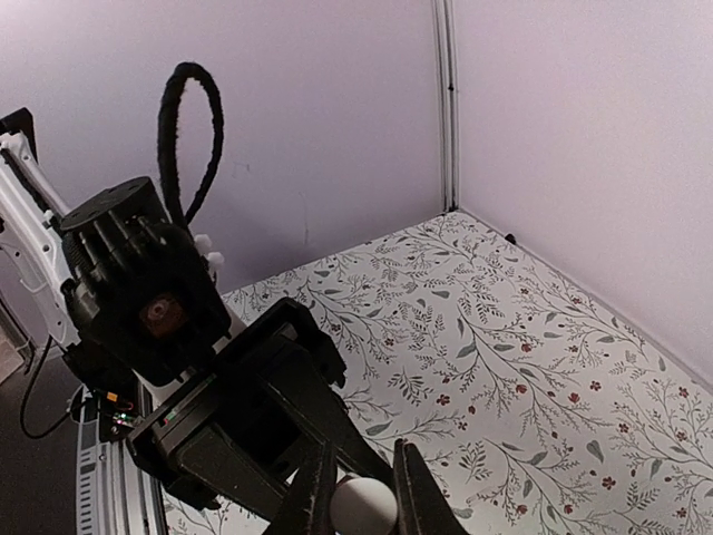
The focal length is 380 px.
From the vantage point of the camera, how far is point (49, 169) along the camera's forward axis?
0.486m

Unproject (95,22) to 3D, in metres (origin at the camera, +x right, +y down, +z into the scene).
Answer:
(-0.414, -0.382, 0.413)

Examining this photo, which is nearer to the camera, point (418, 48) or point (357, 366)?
point (357, 366)

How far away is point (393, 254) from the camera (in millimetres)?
735

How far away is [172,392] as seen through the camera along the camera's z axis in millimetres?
140

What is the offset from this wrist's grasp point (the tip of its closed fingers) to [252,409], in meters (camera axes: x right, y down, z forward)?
(-0.042, 0.004, 0.044)

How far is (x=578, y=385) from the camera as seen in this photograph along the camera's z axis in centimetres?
43.2

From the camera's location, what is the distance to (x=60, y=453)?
0.407 m

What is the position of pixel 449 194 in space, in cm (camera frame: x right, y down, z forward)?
(22.1, -17.0, 88.6)

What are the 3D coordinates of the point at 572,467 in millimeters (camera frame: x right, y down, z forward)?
(245, 231, 344)

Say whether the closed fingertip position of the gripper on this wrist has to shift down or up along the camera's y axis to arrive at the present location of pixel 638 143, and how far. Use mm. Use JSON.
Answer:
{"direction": "up", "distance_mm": 224}

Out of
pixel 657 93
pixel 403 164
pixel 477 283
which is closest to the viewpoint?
pixel 657 93

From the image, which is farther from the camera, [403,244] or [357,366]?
[403,244]

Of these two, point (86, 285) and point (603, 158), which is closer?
point (86, 285)

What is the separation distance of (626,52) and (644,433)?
1.638 feet

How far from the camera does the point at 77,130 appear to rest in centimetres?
48.5

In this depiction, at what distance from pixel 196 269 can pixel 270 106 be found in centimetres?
61.1

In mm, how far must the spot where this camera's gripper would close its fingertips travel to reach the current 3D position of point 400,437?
364

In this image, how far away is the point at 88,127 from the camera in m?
0.492

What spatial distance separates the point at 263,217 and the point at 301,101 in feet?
0.769

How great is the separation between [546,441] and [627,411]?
12.7 cm

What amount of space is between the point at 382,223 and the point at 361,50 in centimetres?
38.3

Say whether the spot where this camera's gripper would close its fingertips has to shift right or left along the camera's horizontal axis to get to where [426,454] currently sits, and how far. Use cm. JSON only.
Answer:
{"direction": "right", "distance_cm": 7.8}

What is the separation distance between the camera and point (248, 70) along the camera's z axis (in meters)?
0.574

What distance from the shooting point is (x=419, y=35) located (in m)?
0.668

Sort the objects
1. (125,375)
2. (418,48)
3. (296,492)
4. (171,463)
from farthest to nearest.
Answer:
(418,48), (125,375), (171,463), (296,492)

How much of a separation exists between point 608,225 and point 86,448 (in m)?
0.876
